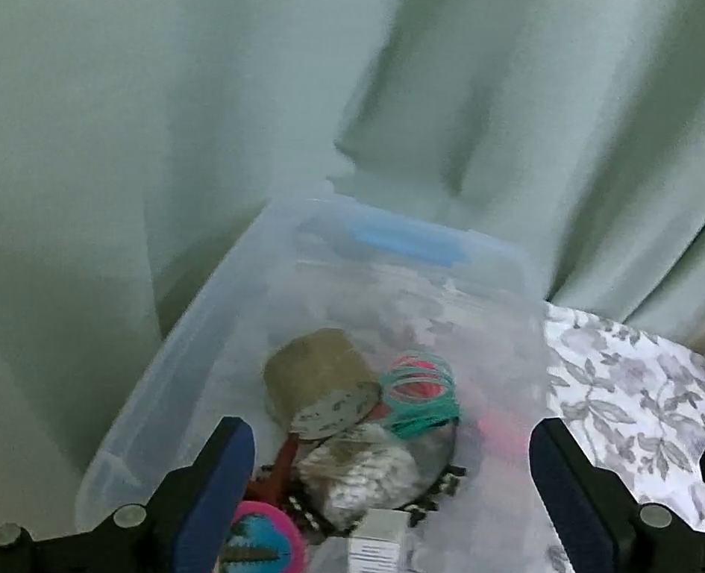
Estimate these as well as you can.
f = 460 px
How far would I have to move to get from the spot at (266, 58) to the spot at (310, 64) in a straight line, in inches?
1.6 inches
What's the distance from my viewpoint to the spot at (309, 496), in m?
0.289 metres
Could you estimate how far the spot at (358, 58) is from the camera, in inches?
15.3 inches
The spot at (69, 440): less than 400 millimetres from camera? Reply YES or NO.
YES
